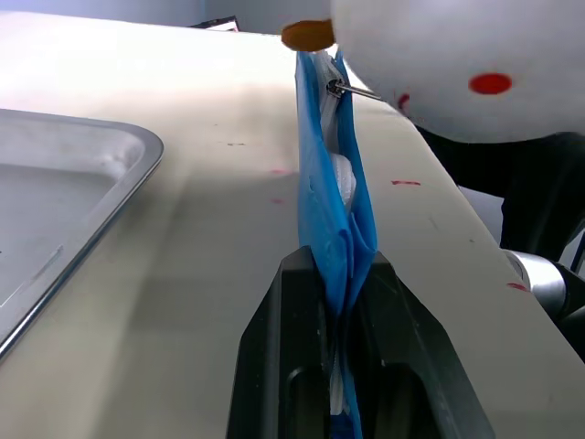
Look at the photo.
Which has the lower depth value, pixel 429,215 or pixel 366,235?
pixel 366,235
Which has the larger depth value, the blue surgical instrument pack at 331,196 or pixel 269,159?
pixel 269,159
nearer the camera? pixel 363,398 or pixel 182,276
pixel 363,398
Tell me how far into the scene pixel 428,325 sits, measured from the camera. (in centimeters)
6.4
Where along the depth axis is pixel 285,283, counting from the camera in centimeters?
7.2
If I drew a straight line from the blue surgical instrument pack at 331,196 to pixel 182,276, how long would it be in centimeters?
11.4
